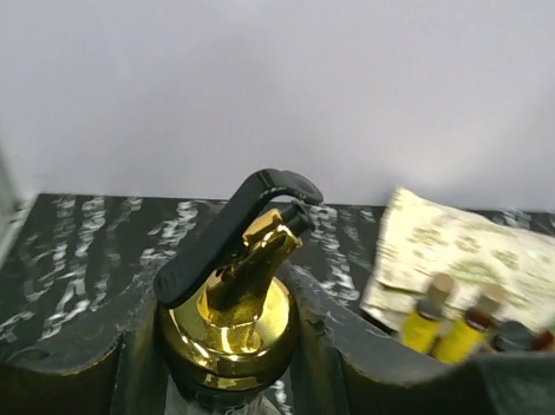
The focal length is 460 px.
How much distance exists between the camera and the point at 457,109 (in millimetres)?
731

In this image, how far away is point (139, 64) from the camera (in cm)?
64.6

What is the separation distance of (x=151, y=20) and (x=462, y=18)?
415 mm

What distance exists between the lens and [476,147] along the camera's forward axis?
785 millimetres

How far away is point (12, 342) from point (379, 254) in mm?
554

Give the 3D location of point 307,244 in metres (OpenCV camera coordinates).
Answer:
(0.048, 0.061, 0.761)

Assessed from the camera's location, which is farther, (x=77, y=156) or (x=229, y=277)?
(x=77, y=156)

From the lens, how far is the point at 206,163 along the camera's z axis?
769 millimetres

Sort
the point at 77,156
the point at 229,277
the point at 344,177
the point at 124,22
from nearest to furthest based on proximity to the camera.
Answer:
the point at 229,277 → the point at 124,22 → the point at 77,156 → the point at 344,177

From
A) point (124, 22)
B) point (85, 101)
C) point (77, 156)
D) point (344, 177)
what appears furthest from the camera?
point (344, 177)

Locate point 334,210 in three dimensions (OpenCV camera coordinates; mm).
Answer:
(101, 6, 832)

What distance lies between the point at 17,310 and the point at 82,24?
40.3 centimetres

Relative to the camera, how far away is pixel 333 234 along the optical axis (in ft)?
2.580

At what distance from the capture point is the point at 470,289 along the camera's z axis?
677 mm

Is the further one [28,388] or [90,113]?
[90,113]

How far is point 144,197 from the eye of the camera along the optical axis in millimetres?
809

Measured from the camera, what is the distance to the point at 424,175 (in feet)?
2.680

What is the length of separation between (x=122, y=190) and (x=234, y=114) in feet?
0.825

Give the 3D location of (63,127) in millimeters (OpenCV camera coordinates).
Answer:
(-339, -126, 704)

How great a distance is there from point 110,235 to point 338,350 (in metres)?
0.710

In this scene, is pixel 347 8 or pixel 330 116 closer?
pixel 347 8

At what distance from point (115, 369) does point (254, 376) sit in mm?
51

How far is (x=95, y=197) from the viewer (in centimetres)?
79.6
